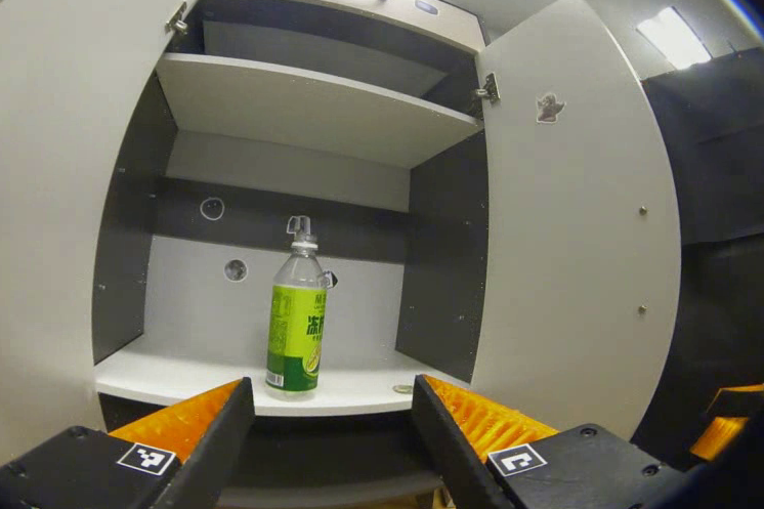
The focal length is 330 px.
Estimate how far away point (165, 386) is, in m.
0.298
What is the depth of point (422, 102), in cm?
42.0
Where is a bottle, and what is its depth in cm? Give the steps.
Position in the image: (303, 282)
Endpoints: (271, 302), (325, 312)
Size in the image = √((325 − 271)² + (312 − 302)²) = 55 px
Physical size ≈ 5.8 cm
Depth = focal length × physical size / size in the image = 330 × 5.8 / 55 = 34.8 cm
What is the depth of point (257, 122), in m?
0.511
